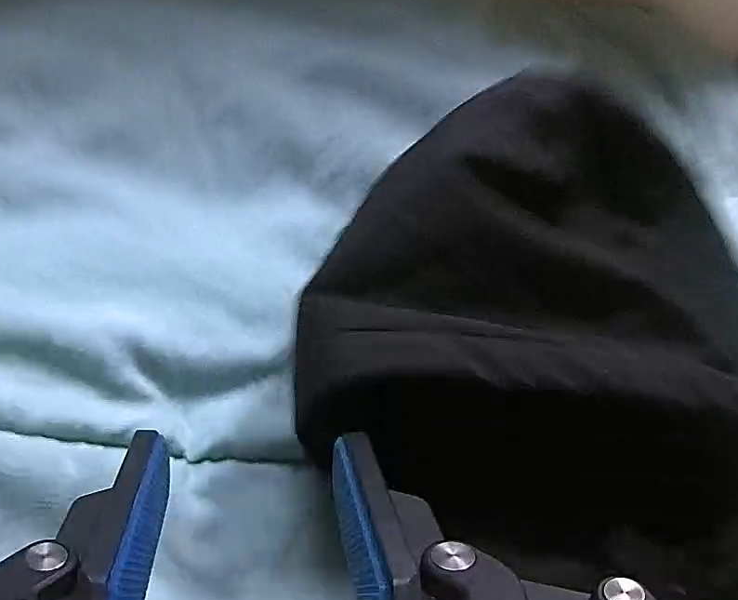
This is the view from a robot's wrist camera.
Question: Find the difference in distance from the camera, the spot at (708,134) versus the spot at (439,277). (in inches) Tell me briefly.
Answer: The gap is 9.2 inches.

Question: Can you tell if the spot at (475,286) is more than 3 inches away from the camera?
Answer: Yes

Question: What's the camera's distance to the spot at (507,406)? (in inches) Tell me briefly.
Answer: Close to 5.4 inches.

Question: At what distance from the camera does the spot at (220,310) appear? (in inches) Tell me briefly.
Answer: Close to 6.8 inches.

